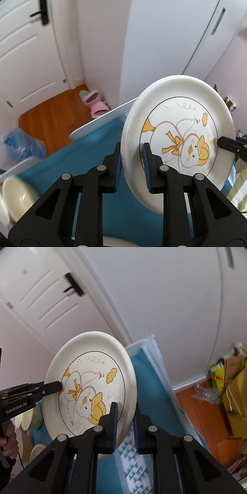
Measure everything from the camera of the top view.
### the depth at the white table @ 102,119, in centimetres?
Approximately 25.4 centimetres

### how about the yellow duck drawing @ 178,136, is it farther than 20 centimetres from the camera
No

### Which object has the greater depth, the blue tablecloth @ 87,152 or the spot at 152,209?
The blue tablecloth @ 87,152

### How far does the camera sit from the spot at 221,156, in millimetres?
Approximately 130 millimetres

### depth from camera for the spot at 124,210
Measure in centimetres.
Approximately 19.6 centimetres

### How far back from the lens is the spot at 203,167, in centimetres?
Approximately 13.3 centimetres

